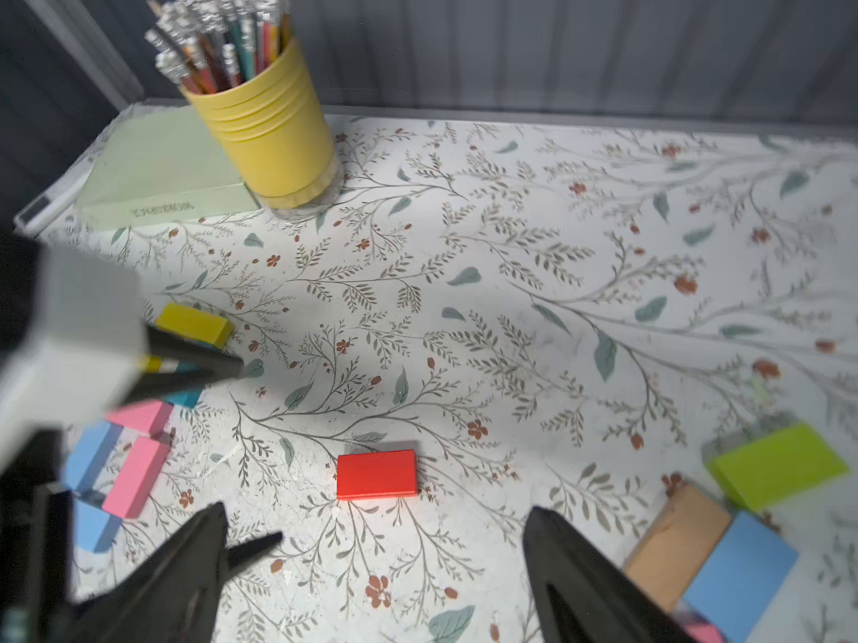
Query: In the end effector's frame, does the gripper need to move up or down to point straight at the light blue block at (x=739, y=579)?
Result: Move down.
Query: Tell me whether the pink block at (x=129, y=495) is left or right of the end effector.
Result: Left!
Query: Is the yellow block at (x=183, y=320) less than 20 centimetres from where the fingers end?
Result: No
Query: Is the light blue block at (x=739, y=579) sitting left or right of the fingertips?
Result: Right.
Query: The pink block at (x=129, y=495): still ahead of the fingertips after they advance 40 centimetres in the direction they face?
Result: No
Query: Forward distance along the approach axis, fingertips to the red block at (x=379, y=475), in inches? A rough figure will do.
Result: 5 inches.
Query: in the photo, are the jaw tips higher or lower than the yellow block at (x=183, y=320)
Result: The jaw tips are lower in the photo.
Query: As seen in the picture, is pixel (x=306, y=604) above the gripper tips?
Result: No.
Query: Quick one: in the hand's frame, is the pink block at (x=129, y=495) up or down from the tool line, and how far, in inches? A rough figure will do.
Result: Move 7 inches down.
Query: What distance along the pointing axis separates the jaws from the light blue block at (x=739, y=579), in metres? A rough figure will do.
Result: 0.06 metres from the fingertips.
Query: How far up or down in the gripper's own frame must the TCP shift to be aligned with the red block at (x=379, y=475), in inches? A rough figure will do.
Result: Move 5 inches down.
